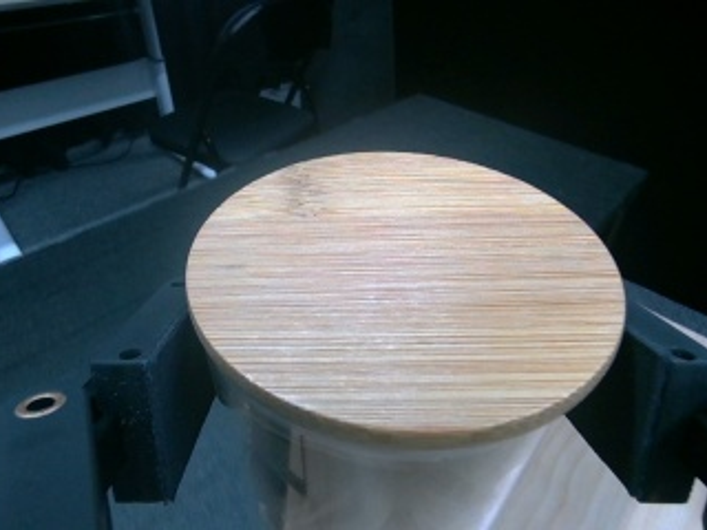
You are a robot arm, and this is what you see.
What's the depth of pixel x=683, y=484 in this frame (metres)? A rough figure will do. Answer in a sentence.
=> The camera depth at pixel x=683, y=484 is 0.08 metres.
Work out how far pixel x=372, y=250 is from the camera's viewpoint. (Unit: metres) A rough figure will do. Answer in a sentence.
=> Pixel x=372, y=250 has a depth from the camera of 0.08 metres.
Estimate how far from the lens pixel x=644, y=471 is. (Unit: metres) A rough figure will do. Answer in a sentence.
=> As far as I can tell, pixel x=644, y=471 is 0.08 metres from the camera.
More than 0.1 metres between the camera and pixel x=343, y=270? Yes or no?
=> no
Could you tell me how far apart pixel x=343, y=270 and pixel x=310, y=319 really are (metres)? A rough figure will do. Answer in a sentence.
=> The distance separating pixel x=343, y=270 and pixel x=310, y=319 is roughly 0.01 metres.
